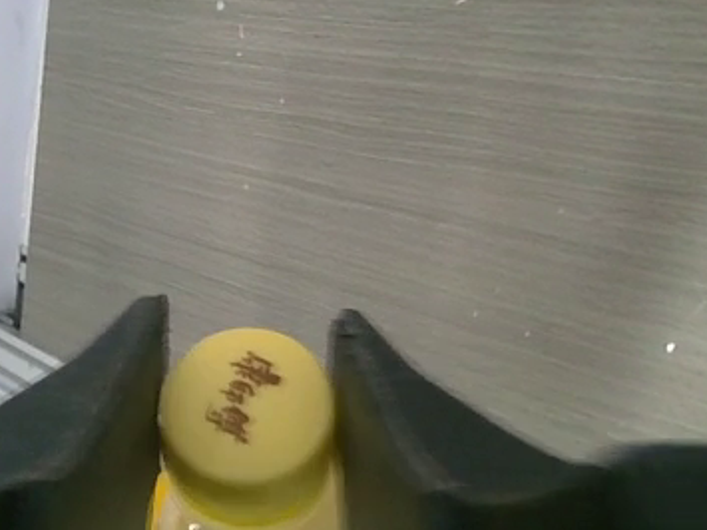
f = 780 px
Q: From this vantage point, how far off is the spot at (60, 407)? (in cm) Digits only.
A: 9.1
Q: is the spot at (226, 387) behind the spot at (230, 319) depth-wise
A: no
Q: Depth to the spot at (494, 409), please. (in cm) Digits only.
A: 51.5
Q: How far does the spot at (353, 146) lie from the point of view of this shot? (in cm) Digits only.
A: 54.7
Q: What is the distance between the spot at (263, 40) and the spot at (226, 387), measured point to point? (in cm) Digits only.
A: 49.2
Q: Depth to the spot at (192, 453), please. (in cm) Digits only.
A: 11.8
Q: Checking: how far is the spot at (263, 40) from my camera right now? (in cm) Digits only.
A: 57.7
